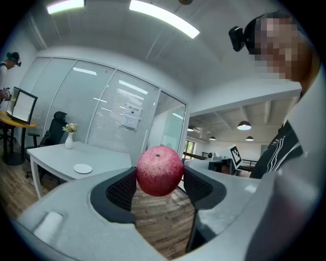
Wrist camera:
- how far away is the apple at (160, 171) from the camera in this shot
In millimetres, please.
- 83 mm
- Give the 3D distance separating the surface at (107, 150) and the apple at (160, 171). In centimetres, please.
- 147.6 cm
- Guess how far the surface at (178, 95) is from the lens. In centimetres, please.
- 209.2 cm
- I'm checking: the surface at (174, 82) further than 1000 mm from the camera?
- yes
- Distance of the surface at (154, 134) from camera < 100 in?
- yes
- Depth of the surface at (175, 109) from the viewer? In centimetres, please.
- 210.1 cm
